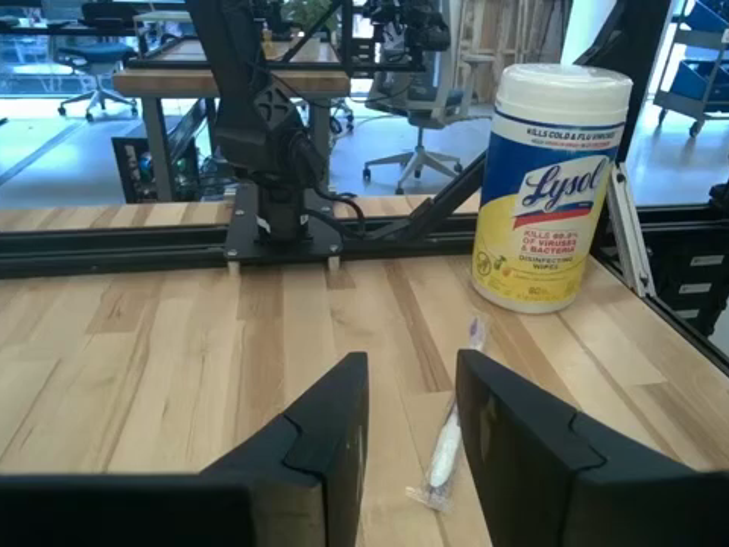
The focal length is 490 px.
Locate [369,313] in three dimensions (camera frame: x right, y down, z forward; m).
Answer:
(0.005, 0.038, 0.468)

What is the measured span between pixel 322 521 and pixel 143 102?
6.038 ft

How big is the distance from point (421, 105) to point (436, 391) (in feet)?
8.433

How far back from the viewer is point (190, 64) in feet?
5.560

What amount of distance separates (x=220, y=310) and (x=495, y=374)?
0.411m

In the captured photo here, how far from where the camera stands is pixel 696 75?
3.915m

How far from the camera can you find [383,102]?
2.862 m

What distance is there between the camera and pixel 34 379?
1.264ft

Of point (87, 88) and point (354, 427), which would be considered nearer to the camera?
point (354, 427)

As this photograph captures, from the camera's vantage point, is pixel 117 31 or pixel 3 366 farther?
pixel 117 31

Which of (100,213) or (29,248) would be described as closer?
(29,248)

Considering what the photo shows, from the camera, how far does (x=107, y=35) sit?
355.9cm

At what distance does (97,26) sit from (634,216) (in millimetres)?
4071

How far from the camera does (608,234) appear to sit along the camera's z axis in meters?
0.568

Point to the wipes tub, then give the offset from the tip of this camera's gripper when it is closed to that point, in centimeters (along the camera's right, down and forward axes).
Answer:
(552, 187), offset (14.4, -9.1, 29.6)

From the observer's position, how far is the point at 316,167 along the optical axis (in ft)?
1.681

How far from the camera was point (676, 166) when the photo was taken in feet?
11.055

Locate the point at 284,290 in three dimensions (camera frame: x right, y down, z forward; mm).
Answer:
(-80, 18, 500)

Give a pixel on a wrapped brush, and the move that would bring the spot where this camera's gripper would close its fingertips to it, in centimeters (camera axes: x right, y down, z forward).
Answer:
[445,445], offset (4.3, 9.6, 21.9)
